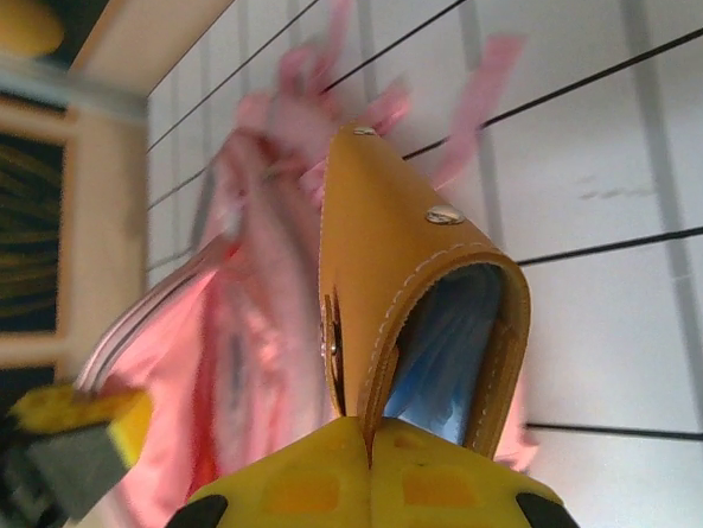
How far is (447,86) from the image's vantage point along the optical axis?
34.8cm

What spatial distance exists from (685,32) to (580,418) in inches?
8.41

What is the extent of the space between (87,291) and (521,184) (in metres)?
0.704

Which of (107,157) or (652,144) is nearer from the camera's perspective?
(652,144)

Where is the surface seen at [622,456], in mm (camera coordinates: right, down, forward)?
(146, 104, 246)

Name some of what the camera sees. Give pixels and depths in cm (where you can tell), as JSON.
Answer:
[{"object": "tan leather case", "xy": [382, 267], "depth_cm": 9.5}, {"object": "large soft pink backpack", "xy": [234, 374]}]

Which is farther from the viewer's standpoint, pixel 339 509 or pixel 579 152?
pixel 579 152

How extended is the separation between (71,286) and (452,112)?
0.666 m

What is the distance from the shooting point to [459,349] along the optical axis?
107 mm

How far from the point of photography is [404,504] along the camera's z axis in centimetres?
6.1

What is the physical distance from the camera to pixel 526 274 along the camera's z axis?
0.294 metres

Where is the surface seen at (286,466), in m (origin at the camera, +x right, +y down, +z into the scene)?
(-0.010, 0.031, 0.071)

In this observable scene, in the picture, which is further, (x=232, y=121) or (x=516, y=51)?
(x=232, y=121)

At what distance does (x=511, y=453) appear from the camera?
0.921 feet

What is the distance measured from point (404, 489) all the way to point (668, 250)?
9.24 inches

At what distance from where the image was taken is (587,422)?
0.261m

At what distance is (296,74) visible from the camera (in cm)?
48.4

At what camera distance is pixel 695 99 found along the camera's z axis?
0.235 metres
